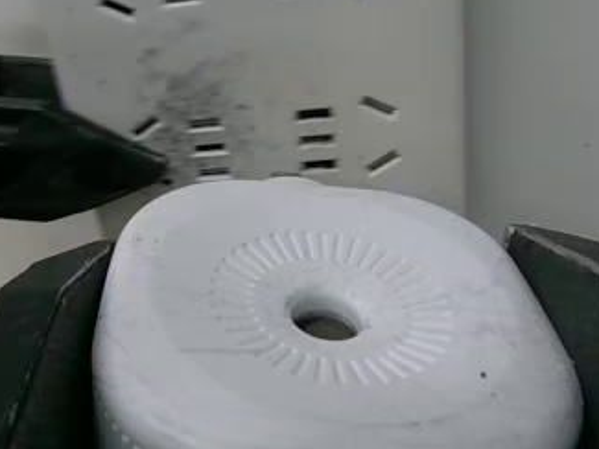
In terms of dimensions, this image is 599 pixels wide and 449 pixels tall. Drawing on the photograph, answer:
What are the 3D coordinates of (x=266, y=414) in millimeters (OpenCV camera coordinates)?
(-3, 18, 71)

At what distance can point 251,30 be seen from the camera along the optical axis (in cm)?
14.5

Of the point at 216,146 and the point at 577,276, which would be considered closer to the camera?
the point at 577,276

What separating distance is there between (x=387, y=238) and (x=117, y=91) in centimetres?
8.0

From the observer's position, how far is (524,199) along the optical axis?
0.174m

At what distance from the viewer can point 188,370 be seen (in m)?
0.075

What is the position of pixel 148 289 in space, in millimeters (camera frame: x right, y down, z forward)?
(-18, 8, 86)

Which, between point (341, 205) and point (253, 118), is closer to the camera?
point (341, 205)

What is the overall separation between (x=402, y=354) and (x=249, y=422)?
0.022 meters

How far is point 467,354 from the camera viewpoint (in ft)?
0.273

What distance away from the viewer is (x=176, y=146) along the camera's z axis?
6.36 inches

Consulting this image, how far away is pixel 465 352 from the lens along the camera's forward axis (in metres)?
0.084

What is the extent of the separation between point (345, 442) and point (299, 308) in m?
0.027

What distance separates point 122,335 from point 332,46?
0.088 m

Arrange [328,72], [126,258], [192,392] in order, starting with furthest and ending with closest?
[328,72]
[126,258]
[192,392]

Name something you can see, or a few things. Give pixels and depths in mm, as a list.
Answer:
- white mosquito repellent heater [328,387]: 76 mm

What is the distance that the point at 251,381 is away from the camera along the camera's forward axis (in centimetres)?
7.5

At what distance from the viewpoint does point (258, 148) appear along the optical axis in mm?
161
